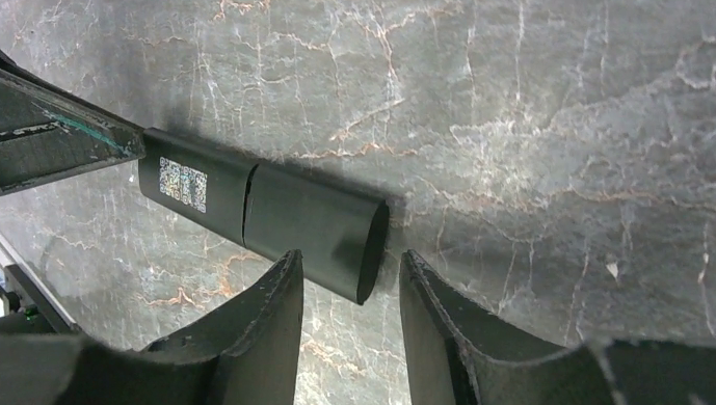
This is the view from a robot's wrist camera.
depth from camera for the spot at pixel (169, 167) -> 22.2 cm
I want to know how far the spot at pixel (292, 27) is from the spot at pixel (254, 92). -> 3.5 cm
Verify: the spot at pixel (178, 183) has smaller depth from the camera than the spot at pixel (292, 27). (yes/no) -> no
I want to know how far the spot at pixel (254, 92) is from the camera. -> 20.0 cm
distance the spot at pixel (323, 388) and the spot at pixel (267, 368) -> 12.7 cm
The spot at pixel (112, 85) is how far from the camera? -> 28.1 cm
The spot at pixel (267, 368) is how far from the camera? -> 8.2 cm
